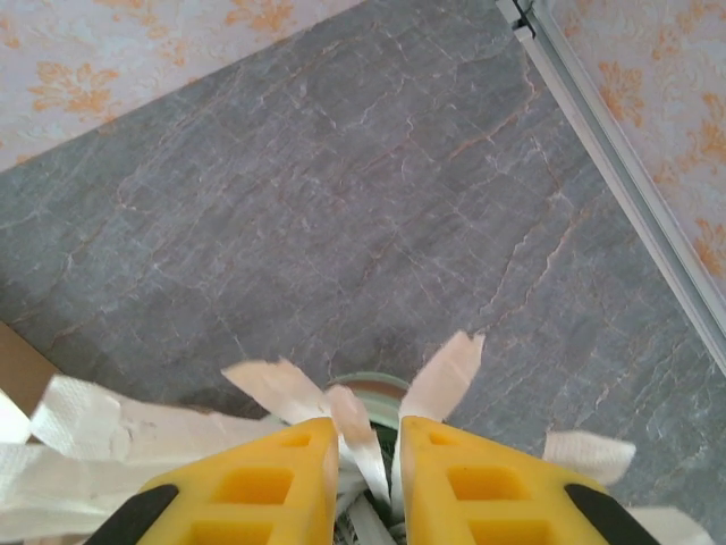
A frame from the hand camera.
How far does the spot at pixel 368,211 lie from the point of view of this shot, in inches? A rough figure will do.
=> 12in.
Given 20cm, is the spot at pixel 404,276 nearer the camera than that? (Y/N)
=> N.
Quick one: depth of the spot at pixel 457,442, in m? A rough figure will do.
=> 0.08m.
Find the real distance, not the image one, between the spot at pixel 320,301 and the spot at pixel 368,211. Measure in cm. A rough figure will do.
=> 7cm.
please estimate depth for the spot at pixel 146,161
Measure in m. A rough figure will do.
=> 0.32m.
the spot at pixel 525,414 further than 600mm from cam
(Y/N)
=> N.
